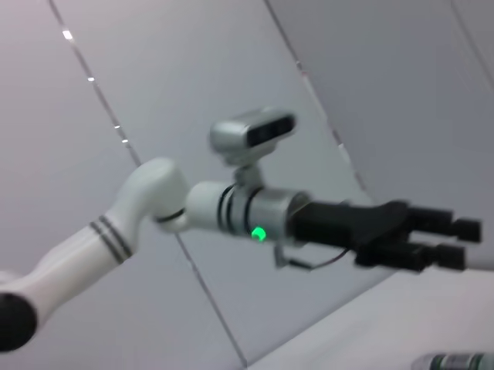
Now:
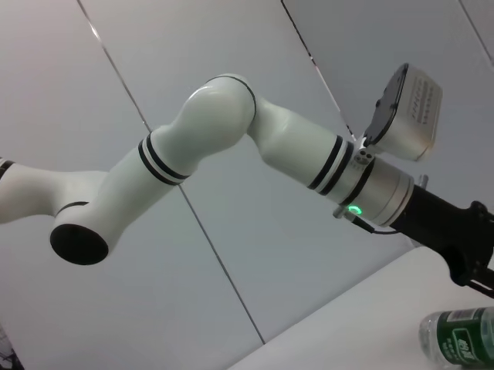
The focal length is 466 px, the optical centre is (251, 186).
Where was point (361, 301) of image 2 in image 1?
[349, 324]
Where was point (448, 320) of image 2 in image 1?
[442, 365]
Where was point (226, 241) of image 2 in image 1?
[207, 258]
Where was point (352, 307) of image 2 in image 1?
[339, 331]
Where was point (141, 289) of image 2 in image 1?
[114, 309]
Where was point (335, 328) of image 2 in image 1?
[320, 355]
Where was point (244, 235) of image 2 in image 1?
[226, 251]
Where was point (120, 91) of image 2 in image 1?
[94, 96]
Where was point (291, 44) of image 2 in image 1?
[279, 48]
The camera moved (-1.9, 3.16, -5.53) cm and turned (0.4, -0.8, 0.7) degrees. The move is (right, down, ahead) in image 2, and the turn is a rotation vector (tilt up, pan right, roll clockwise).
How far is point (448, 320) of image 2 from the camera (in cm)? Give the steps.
Match in image 1: (442, 365)
Lens distortion: small
Without the rotation = (442, 365) rotated by (-0.4, 0.8, -0.7) degrees = (452, 367)
Shift in y = 367 - 320 = 47 px
Pixels from centre = 367 - 186 = 181 px
Depth = (focal length * move down - pixels from centre * move ahead) / shift = (466 * 3.16 - 181 * (-5.53)) / 47 = (1472.56 - (-1000.93)) / 47 = 2473.49 / 47 = 52.6 cm
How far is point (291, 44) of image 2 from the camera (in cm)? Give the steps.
Match in image 1: (279, 48)
Lens distortion: small
Without the rotation = (279, 48) rotated by (-0.4, 0.8, -0.7) degrees = (284, 51)
Shift in x = 284 - 291 = -7 px, too small to triangulate
Depth: about 103.8 cm
